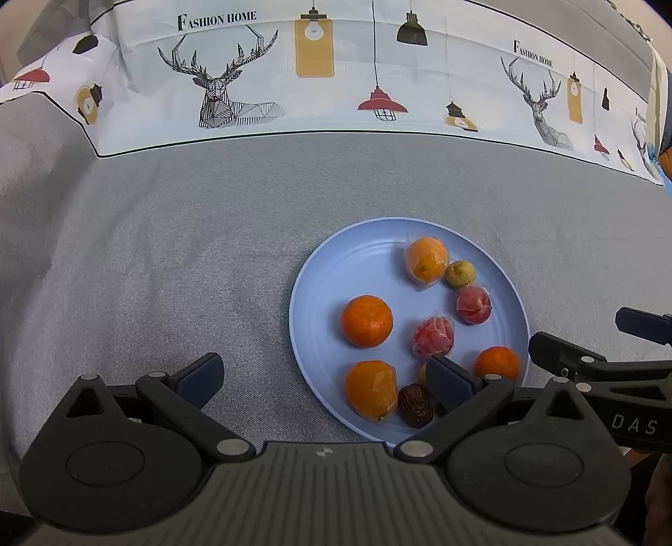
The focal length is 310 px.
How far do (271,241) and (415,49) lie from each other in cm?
42.7

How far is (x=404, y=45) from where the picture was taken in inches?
15.89

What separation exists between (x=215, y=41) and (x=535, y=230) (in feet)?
1.78

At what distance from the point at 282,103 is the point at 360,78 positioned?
0.13 metres

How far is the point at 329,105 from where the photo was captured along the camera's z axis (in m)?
0.42

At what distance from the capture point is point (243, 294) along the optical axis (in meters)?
0.25

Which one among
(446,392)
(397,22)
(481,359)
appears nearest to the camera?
(446,392)

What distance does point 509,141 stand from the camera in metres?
0.44

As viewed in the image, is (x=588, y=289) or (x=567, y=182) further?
(x=567, y=182)

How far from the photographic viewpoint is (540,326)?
0.25 metres

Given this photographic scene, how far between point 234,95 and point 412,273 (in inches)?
14.74

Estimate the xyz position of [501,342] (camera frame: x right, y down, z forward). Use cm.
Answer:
(15.1, 5.3, 23.8)

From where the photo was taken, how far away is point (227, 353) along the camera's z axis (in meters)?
0.22

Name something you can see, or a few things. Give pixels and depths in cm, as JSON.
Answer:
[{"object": "small orange", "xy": [497, 363], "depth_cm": 20.2}, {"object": "dark date", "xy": [415, 405], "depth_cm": 19.3}, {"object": "small yellow fruit", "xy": [460, 273], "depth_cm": 25.6}, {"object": "light blue plate", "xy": [327, 285], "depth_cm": 25.5}]

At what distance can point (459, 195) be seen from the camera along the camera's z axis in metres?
0.34

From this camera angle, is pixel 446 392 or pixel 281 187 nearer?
pixel 446 392

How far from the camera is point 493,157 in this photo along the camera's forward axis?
40.3 cm

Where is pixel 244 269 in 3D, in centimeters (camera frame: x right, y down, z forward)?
(-7.2, -1.0, 26.5)
